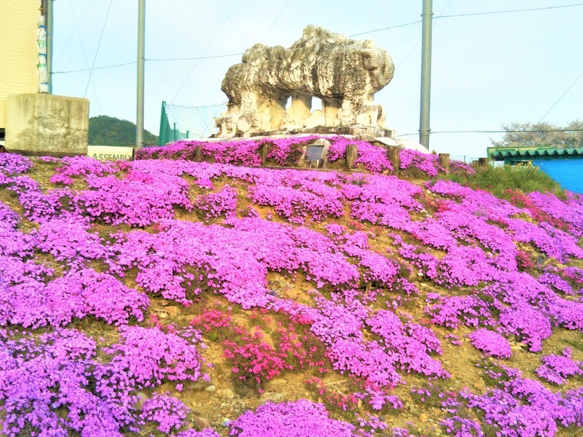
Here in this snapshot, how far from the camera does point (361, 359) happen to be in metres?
7.11

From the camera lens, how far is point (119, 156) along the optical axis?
1009 inches

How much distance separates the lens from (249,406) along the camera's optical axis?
6023mm

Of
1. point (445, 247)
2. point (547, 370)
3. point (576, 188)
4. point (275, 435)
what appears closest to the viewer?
point (275, 435)

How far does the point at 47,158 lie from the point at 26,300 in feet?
15.1

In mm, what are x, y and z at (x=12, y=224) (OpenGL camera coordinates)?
(-3786, -81, -7771)

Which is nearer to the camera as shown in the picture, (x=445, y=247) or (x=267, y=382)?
(x=267, y=382)

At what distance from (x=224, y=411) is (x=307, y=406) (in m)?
0.85

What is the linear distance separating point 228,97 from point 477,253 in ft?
40.7

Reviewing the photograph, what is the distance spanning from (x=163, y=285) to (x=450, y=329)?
14.2 feet

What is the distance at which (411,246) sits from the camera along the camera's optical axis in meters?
10.6

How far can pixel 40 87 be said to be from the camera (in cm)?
1386

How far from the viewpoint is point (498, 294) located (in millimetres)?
9773

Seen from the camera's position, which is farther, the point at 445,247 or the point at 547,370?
the point at 445,247

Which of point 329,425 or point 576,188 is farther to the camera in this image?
point 576,188

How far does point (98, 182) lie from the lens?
941 centimetres

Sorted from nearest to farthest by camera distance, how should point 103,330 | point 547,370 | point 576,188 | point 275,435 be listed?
point 275,435, point 103,330, point 547,370, point 576,188

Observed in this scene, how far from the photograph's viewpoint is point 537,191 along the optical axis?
17.0 meters

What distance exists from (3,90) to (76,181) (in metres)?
6.81

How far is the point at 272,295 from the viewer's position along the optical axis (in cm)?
787

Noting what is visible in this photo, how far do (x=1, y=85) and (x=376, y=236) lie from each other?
1046 centimetres

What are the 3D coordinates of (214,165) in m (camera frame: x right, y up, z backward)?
(-1.63, 1.13, -12.03)

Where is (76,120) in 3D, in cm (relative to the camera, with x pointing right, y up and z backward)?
(-498, 227, -1318)
